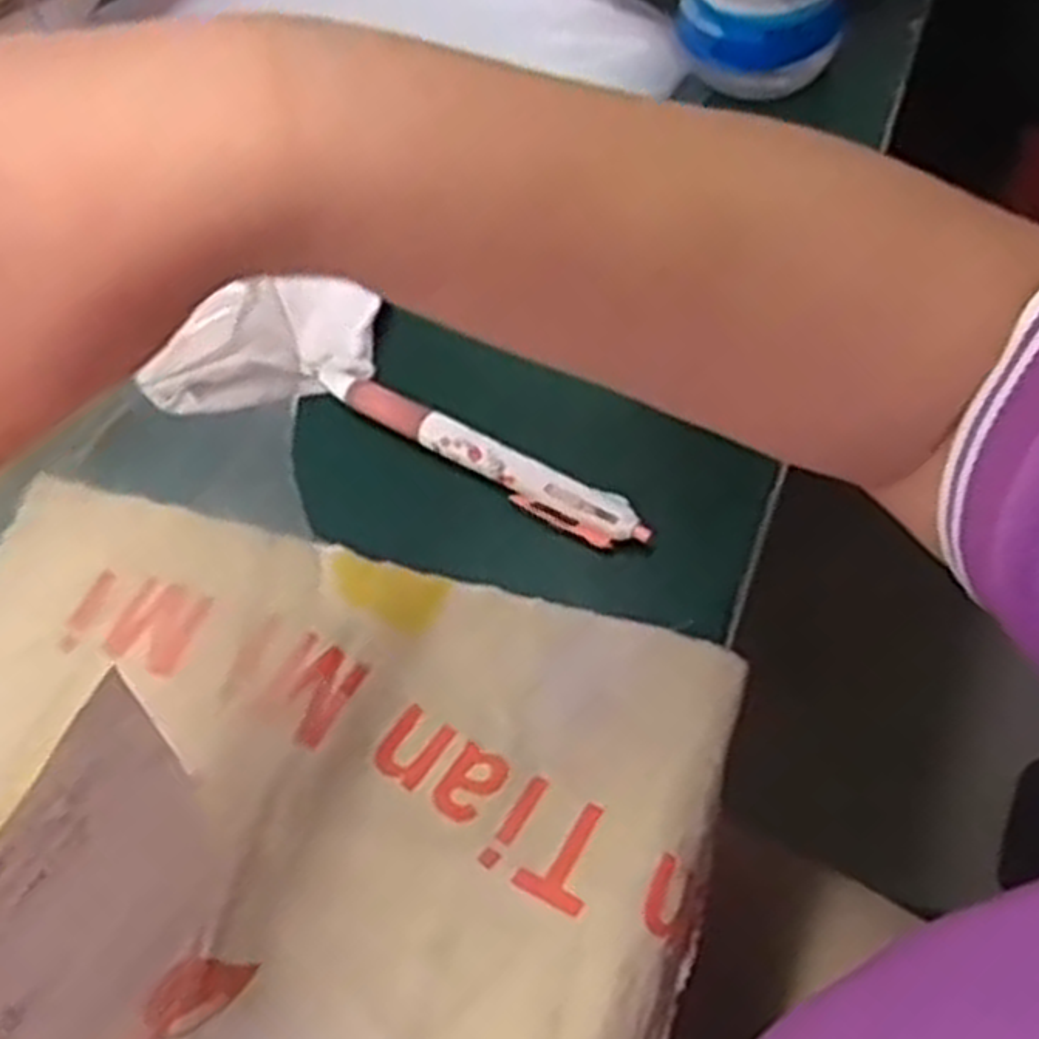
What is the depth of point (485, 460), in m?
0.44
